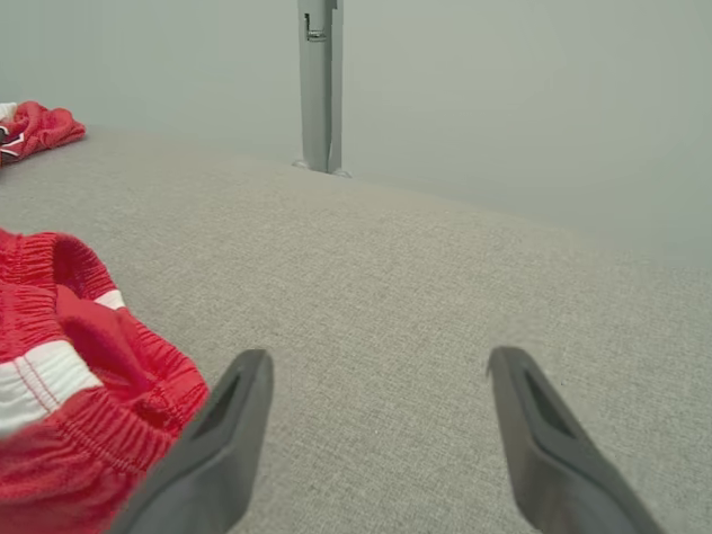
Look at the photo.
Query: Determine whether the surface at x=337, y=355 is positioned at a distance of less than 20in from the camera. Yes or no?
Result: Yes.
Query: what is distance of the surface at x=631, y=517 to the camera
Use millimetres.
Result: 66mm.
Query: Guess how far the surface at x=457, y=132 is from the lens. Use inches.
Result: 29.0in.
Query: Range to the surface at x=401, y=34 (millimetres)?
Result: 726mm.
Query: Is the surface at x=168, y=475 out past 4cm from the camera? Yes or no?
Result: Yes.
